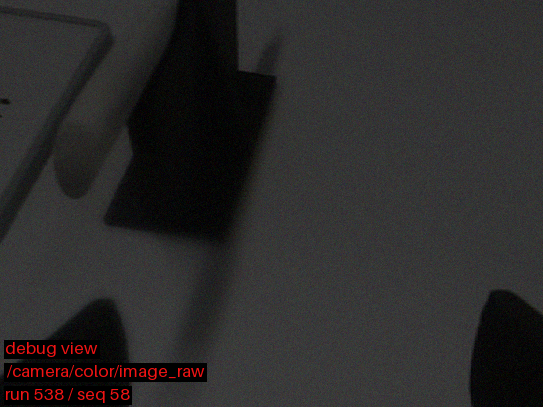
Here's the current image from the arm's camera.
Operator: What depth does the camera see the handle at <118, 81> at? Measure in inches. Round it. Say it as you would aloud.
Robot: Twelve inches.
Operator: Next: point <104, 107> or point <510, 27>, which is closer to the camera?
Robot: Point <104, 107>.
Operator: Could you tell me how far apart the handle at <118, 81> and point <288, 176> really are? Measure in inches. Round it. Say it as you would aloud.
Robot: Seven inches.
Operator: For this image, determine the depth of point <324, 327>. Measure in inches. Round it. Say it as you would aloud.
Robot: Fifteen inches.
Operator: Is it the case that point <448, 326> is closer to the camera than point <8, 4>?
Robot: Yep.
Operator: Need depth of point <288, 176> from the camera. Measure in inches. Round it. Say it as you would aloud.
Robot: Eighteen inches.
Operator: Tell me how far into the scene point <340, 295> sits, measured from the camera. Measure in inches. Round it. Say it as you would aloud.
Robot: Fifteen inches.
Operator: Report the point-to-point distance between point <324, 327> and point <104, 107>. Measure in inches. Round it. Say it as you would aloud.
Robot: Seven inches.
